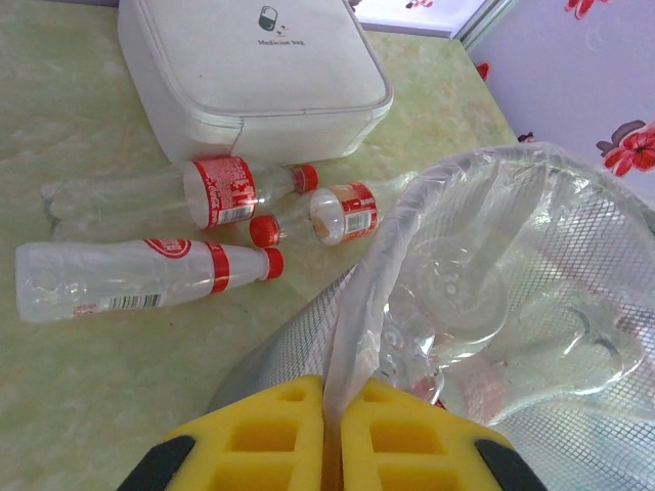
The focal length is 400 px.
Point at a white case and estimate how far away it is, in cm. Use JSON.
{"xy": [273, 81], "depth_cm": 38.4}
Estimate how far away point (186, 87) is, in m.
0.335
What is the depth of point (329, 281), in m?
0.434
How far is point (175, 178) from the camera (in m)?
0.395
